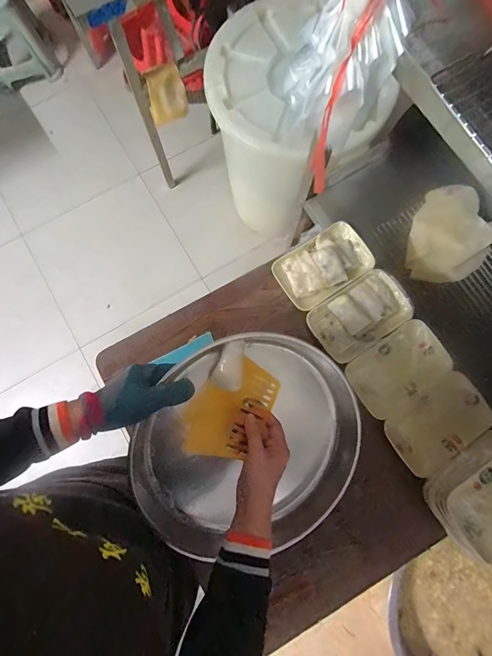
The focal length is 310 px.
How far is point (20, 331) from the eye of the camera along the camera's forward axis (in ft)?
5.70

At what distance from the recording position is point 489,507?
493 mm

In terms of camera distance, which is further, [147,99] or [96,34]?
[96,34]

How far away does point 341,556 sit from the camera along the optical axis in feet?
1.81

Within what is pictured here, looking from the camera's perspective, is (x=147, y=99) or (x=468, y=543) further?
(x=147, y=99)

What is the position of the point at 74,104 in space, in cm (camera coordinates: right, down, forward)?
(-85.5, -111.3, 156.0)

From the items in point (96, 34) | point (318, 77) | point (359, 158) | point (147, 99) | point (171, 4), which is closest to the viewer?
point (318, 77)

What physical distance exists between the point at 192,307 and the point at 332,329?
27.8cm

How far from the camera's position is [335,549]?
0.56m

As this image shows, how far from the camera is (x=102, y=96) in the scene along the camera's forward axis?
1.56 metres

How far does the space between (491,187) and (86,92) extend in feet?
5.93

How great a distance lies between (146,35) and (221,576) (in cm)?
162.0

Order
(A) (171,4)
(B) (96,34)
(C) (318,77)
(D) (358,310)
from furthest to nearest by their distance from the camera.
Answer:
1. (B) (96,34)
2. (A) (171,4)
3. (D) (358,310)
4. (C) (318,77)

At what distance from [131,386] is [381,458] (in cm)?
46.3

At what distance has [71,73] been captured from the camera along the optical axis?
1.53m

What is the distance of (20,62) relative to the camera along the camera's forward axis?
1453 mm

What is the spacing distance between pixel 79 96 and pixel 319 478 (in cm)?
198.3

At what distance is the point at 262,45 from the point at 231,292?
0.79 m

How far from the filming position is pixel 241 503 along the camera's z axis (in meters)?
0.42

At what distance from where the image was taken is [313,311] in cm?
60.2

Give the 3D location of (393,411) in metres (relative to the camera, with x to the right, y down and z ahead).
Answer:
(0.269, 0.152, 0.570)

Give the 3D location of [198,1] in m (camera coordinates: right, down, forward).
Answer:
(-0.177, -1.209, 1.159)

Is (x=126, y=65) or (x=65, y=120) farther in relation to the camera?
(x=65, y=120)
